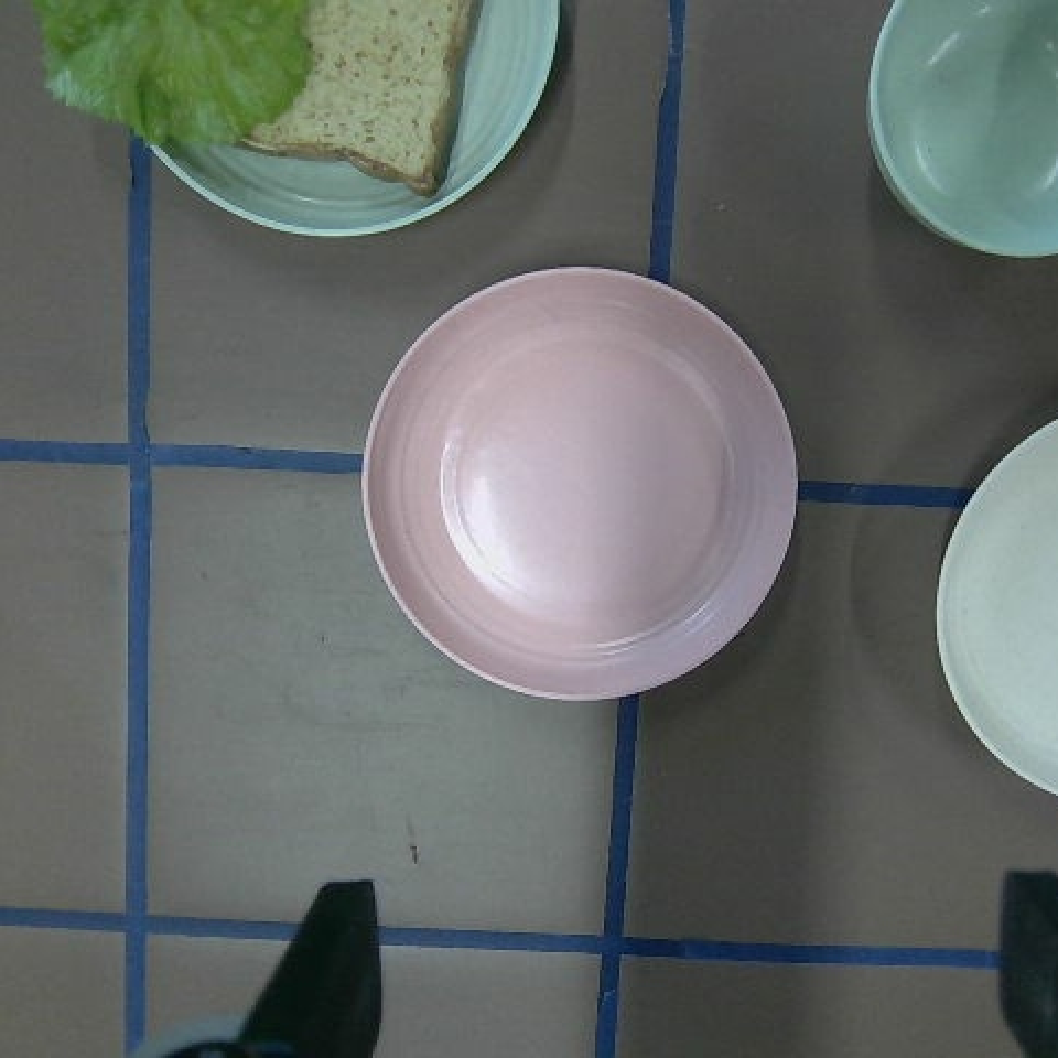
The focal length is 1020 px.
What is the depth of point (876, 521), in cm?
50.0
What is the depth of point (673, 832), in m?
0.52
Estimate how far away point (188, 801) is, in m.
0.51
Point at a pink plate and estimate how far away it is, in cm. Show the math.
Pixel: (580, 479)
Edge pixels: (364, 483), (796, 483)
Span in the image = 796 - 364 = 432 px
Physical span ≈ 20.0 cm
Depth = focal length * physical span / span in the image = 1020 * 20.0 / 432 = 47.2 cm
